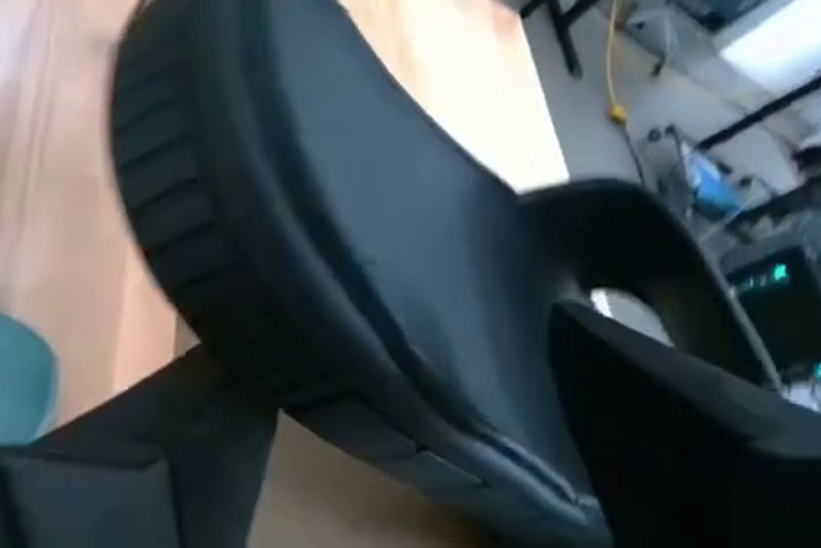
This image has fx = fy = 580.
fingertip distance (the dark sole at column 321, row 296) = 4.6 cm
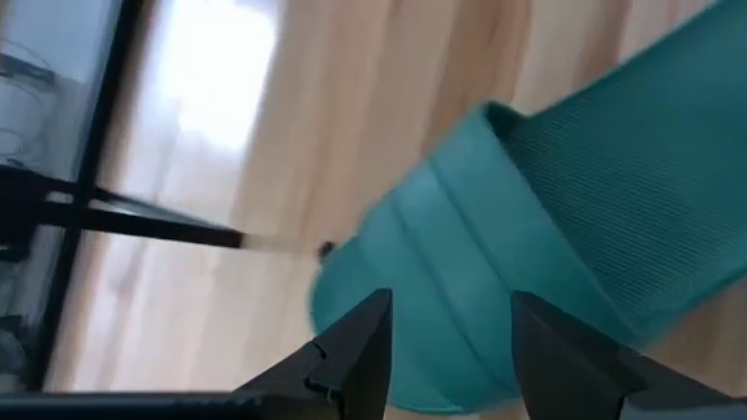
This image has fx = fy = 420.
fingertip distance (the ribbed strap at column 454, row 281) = 3.1 cm
